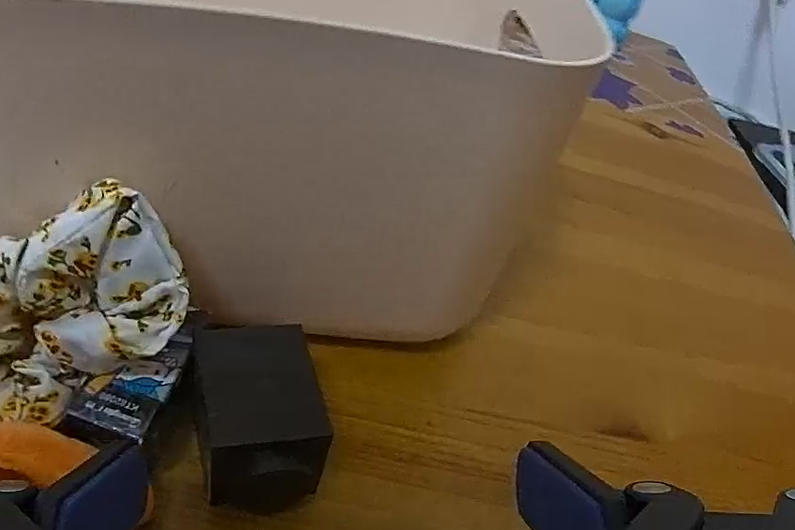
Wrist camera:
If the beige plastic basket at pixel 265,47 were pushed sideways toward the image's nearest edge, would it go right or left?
left
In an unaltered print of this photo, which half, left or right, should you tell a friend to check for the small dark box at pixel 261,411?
left
